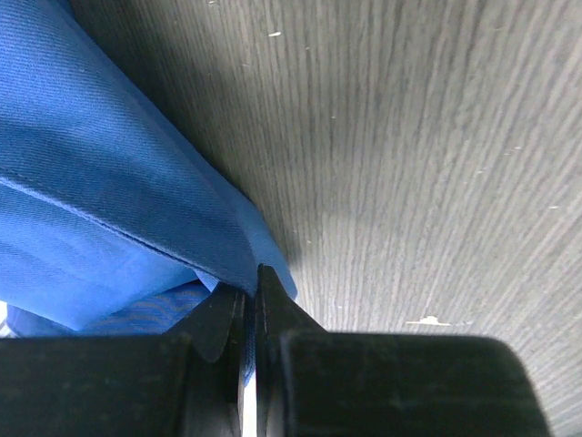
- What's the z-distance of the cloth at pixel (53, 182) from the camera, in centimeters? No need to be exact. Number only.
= 11
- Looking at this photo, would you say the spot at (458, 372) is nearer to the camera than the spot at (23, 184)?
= Yes.
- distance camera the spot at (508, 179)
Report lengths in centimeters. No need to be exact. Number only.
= 13
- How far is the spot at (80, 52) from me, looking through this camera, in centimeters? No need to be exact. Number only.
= 11
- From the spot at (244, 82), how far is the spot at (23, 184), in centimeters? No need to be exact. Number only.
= 8
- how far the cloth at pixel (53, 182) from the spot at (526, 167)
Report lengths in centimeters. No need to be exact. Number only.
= 14
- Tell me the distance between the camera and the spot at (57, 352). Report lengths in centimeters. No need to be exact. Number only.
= 3
